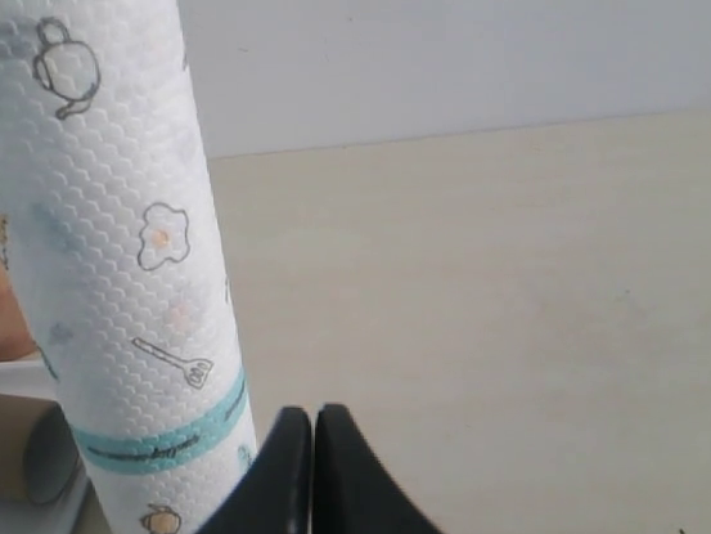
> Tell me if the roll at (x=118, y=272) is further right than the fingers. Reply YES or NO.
NO
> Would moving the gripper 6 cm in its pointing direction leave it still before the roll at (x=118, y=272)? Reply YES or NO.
YES
